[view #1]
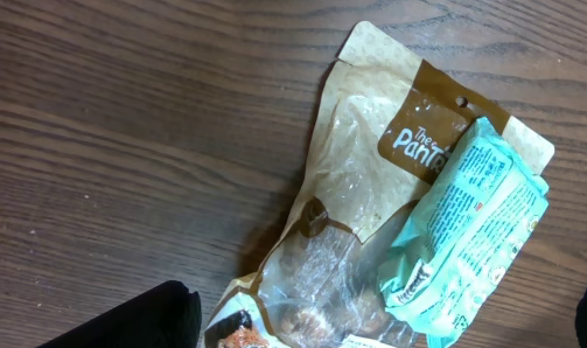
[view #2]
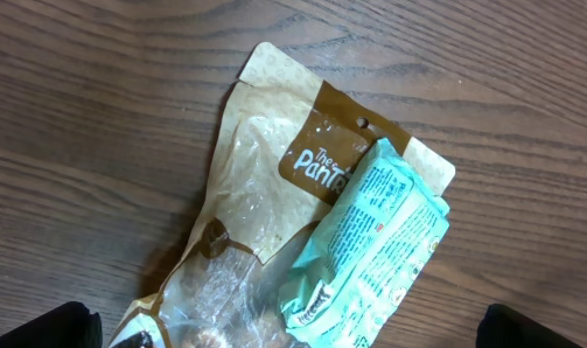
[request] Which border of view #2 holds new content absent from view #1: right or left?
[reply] right
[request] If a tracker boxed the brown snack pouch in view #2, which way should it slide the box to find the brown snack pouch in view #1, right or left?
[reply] right
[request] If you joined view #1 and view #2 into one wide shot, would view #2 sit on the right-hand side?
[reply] yes
